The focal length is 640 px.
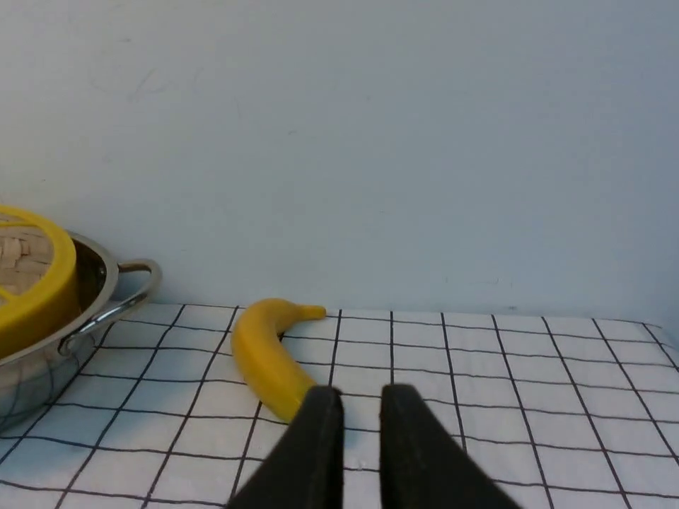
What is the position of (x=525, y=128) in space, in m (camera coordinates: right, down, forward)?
(0.152, -0.103, 0.525)

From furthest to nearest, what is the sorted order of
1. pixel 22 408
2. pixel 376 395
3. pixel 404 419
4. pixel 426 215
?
pixel 426 215, pixel 376 395, pixel 22 408, pixel 404 419

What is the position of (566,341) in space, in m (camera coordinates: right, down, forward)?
(0.194, 0.074, 0.550)

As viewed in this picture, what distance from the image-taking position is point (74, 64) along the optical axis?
517mm

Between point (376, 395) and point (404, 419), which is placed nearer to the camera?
point (404, 419)

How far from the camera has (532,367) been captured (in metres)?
0.51

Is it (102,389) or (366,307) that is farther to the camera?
(366,307)

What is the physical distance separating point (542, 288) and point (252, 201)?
27.2cm

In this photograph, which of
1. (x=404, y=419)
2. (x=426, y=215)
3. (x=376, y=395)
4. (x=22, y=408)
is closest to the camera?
(x=404, y=419)

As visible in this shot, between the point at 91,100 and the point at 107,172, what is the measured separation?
0.06 meters

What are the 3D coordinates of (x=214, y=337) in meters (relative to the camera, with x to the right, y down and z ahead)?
(-0.104, 0.070, 0.535)

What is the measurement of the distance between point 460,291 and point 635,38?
0.811ft

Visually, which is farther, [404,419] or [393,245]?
[393,245]

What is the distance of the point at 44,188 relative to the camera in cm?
55.8

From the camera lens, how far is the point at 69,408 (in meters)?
0.44

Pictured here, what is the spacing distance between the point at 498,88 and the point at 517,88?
0.047ft

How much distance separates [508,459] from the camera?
1.335 ft

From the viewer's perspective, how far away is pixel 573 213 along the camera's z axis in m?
0.55

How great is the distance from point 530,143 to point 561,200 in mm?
58

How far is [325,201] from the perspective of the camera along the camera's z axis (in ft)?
1.82

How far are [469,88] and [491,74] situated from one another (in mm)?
19

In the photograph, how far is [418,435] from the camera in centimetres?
9.5

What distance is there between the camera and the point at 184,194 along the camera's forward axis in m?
0.56
